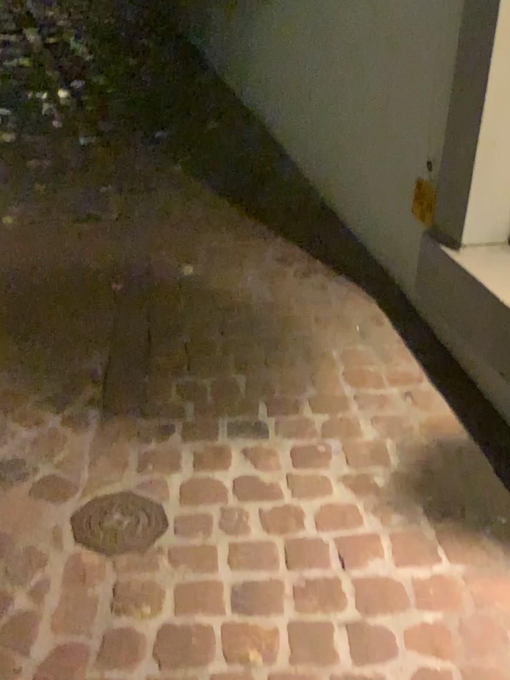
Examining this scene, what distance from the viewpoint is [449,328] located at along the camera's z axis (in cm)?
256

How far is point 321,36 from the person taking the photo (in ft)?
11.3

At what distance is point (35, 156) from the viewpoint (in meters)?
3.76

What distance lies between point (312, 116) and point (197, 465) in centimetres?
190

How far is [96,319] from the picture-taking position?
103 inches

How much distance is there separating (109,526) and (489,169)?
131cm

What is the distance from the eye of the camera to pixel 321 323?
2655mm

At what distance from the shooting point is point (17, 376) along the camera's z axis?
2.33m

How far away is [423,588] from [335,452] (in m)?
0.46

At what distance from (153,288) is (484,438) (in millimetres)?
1113

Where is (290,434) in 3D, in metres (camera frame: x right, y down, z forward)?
(0.08, 0.22, 2.20)

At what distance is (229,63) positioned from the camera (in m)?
4.72

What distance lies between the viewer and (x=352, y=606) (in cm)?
172

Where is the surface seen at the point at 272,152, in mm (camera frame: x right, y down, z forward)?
(76, -786, 3955)

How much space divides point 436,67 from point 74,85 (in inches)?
99.1

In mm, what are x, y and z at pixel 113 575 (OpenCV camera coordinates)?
(-269, 449, 1774)

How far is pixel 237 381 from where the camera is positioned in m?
2.38
